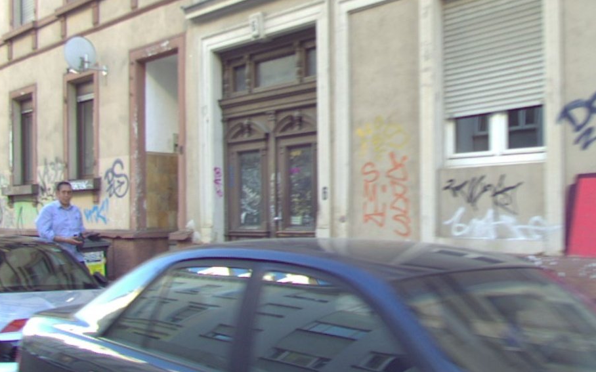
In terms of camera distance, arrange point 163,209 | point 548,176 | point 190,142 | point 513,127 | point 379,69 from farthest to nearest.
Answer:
point 163,209 → point 190,142 → point 379,69 → point 513,127 → point 548,176

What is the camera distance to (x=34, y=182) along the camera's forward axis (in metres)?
13.6

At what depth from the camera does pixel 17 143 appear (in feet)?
47.6

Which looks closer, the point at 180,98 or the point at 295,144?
the point at 295,144

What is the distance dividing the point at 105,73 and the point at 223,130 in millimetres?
3262

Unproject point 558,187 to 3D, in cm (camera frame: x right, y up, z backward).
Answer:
(232, -1, -563)

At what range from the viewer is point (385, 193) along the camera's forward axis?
23.2ft

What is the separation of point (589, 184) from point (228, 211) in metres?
5.26

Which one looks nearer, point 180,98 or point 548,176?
point 548,176

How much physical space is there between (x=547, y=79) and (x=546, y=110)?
0.54 metres

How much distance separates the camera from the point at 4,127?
14814mm

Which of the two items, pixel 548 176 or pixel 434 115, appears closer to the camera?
pixel 548 176

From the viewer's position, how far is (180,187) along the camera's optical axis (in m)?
9.86

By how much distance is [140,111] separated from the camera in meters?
10.9

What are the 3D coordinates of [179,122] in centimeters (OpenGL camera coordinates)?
(-172, 90, -989)

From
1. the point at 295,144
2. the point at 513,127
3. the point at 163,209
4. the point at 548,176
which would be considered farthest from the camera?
the point at 163,209

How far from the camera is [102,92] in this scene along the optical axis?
11727 mm

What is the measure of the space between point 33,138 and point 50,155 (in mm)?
849

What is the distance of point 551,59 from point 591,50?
1.22 feet

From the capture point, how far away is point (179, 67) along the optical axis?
9977 millimetres

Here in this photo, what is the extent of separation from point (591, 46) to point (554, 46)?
1.20 ft

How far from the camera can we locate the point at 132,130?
10901 millimetres

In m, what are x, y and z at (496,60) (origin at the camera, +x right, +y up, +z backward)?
(1.96, 1.20, -6.34)
